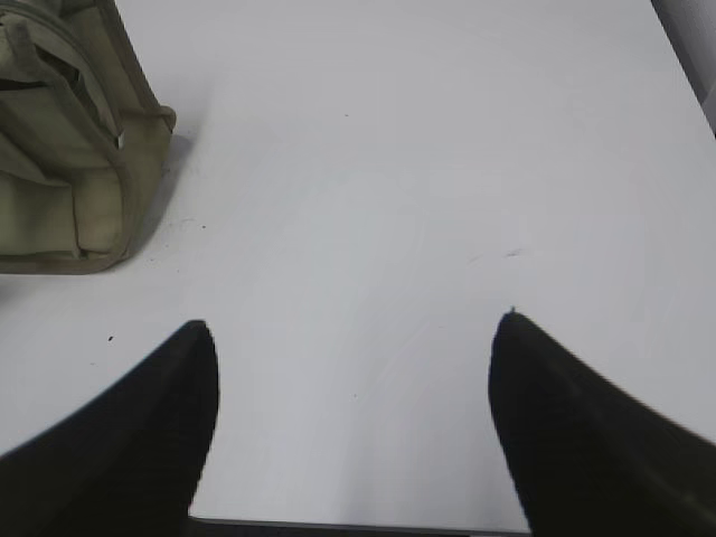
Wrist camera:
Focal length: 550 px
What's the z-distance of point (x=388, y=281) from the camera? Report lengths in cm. 39.5 cm
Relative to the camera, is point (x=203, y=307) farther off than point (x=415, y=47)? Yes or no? no
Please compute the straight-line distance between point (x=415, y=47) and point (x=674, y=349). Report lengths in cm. 36.5 cm
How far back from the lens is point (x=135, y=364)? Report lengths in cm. 36.4 cm
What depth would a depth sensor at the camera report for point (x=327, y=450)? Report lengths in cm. 32.8 cm
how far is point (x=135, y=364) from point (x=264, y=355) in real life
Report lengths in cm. 8.5 cm
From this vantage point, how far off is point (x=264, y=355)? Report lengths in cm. 36.5 cm
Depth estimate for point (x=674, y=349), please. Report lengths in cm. 35.9 cm
